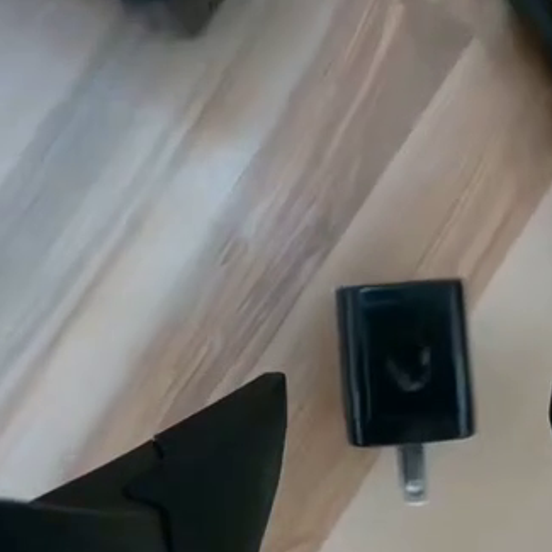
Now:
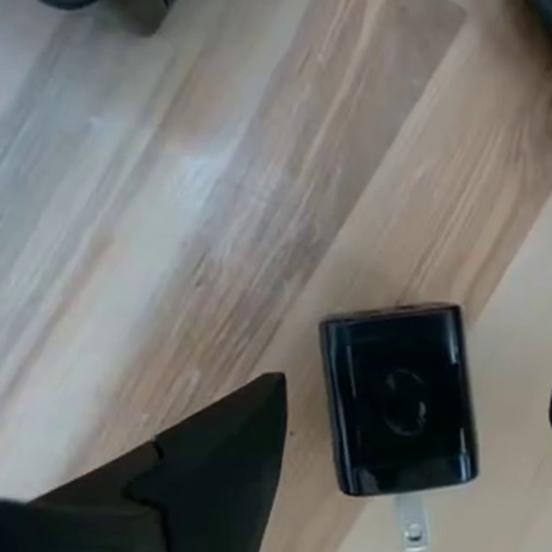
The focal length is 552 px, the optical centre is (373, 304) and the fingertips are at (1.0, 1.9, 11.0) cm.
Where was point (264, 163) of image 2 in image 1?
[287, 157]
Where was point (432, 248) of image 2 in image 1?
[438, 236]
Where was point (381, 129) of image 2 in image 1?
[394, 130]
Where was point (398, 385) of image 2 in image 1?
[406, 345]
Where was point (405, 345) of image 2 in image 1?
[413, 309]
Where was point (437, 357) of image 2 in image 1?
[442, 322]
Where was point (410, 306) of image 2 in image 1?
[418, 280]
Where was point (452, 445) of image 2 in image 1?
[453, 402]
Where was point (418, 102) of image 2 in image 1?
[427, 109]
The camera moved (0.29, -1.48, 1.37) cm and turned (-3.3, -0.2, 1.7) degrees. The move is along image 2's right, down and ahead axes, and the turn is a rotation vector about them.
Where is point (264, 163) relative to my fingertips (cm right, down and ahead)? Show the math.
In image 1: (287, 157)
Lens distortion: small
With the camera's turn undone = (287, 157) rotated by (3.3, 0.2, -1.7) degrees = (283, 125)
Shift in y = 125 - 163 = -38 px
Pixels from centre = 125 - 304 = -179 px
Depth = (focal length * move down - pixels from centre * move ahead) / shift = (552 * (-1.48) - (-179) * 1.37) / (-38) = (-816.96 - (-245.23)) / (-38) = -571.73 / (-38) = 15.0 cm
Right of the camera = (x - centre x) * depth / focal length = (264 - 373) * 15.0 / 552 = -3.0 cm
Down from the camera = (y - centre y) * depth / focal length = (163 - 304) * 15.0 / 552 = -3.8 cm
From the fingertips = (right, down, depth) - fingertips = (-3.0, -3.8, 15.0) - (1.0, 1.9, 11.0) = (-4.0, -5.7, 4.0) cm
Between the fingers? no
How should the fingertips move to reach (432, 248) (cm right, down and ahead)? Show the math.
In image 1: (438, 236)
Lens distortion: small
With the camera's turn undone = (438, 236) rotated by (3.3, 0.2, -1.7) degrees = (438, 201)
Shift in y = 201 - 248 = -47 px
Pixels from centre = 201 - 304 = -103 px
Depth = (focal length * move down - pixels from centre * move ahead) / shift = (552 * (-1.48) - (-103) * 1.37) / (-47) = (-816.96 - (-141.11)) / (-47) = -675.85 / (-47) = 14.4 cm
Right of the camera = (x - centre x) * depth / focal length = (432 - 373) * 14.4 / 552 = 1.5 cm
Down from the camera = (y - centre y) * depth / focal length = (248 - 304) * 14.4 / 552 = -1.5 cm
From the fingertips = (right, down, depth) - fingertips = (1.5, -1.5, 14.4) - (1.0, 1.9, 11.0) = (0.5, -3.4, 3.4) cm
Between the fingers? no
